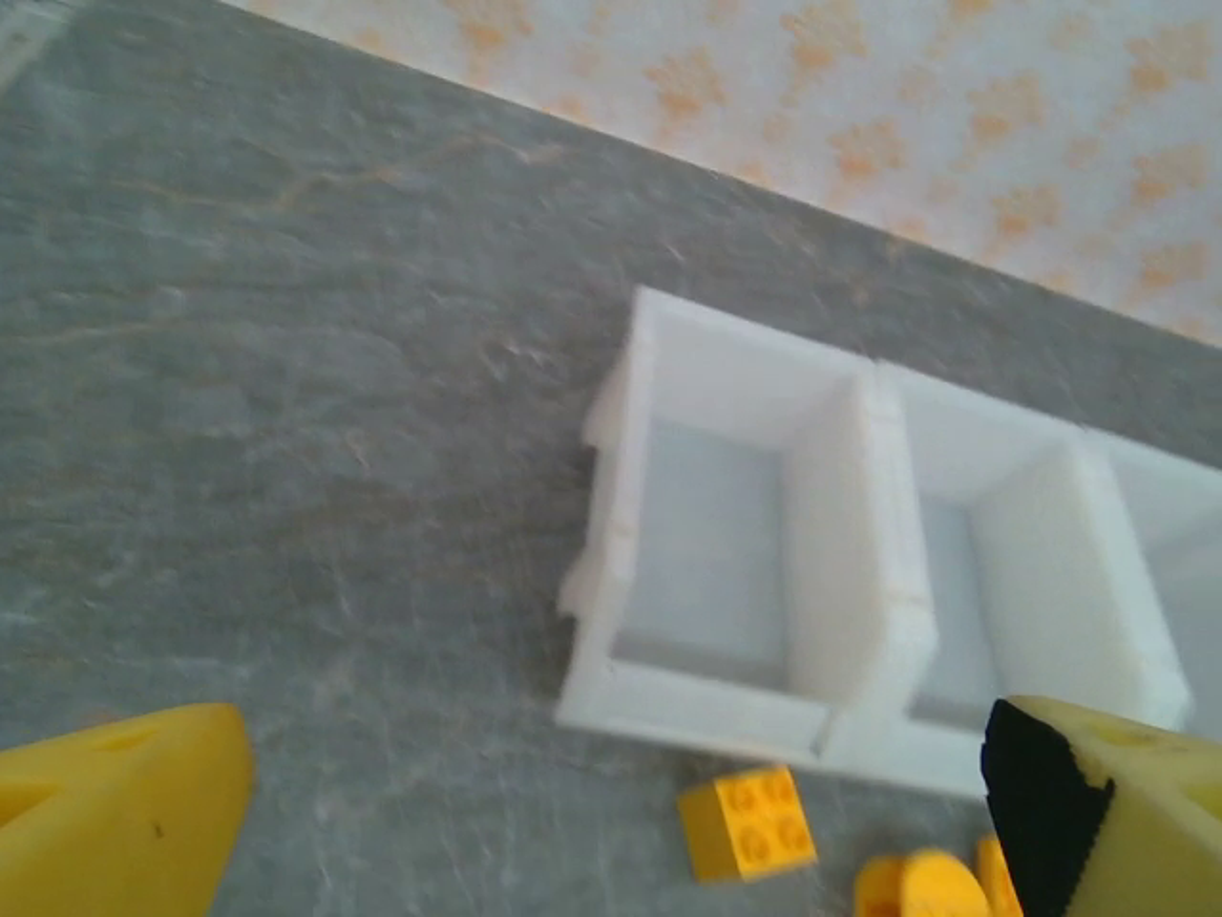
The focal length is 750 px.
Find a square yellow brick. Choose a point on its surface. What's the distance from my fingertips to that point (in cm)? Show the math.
Where the fingertips would meet: pixel (611, 738), depth: about 9.4 cm
Square yellow brick: pixel (745, 820), depth: about 26.7 cm
Ahead = object depth - fingertip depth = 26.7 - 9.4 = 17.3 cm
Right of the fingertips: about 5.0 cm
Down from the fingertips: about 9.4 cm
Distance = sqrt(ahead^2 + right^2 + down^2) = sqrt(17.3^2 + 5.0^2 + 9.4^2) = 20.3 cm
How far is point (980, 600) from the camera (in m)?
0.401
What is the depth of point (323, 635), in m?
0.292
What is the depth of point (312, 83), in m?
0.460
